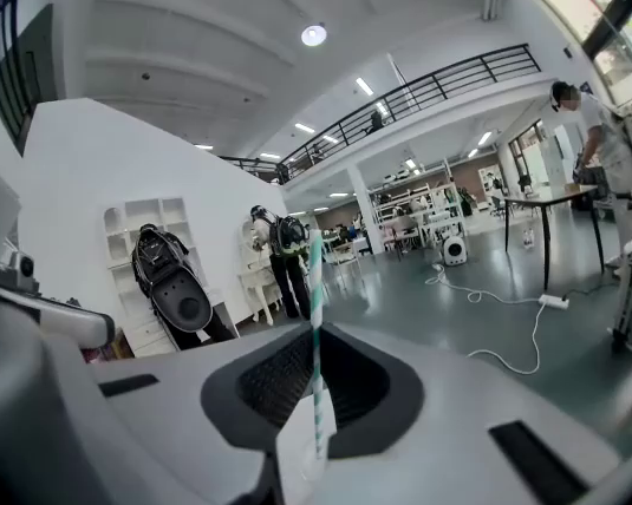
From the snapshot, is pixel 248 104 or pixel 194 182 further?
pixel 248 104

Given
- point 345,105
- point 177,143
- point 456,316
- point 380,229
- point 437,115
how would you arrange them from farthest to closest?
point 345,105 → point 380,229 → point 437,115 → point 177,143 → point 456,316

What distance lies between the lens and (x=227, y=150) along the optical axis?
7453 mm

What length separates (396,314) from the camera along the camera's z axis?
1711 mm

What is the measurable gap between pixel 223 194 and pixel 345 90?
19.595 feet

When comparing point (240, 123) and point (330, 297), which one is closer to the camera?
point (330, 297)

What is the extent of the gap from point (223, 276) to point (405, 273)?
275.8cm

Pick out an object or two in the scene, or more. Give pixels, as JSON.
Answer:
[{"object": "green-and-white striped straw", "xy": [316, 296]}]

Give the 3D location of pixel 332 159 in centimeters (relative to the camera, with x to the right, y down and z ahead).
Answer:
(44.7, -250.1, 442.8)

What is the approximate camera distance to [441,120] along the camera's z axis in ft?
8.808

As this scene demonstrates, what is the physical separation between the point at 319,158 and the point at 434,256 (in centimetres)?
443.3

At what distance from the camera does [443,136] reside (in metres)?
3.260

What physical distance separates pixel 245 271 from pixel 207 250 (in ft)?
2.008

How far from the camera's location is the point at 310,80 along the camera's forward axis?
415.8cm

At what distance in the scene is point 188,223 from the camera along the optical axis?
6.140 ft

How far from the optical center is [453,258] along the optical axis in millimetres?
2140

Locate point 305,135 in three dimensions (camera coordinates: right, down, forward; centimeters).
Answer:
(-51.2, -554.5, 740.8)

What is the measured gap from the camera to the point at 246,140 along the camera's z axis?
672.1 centimetres
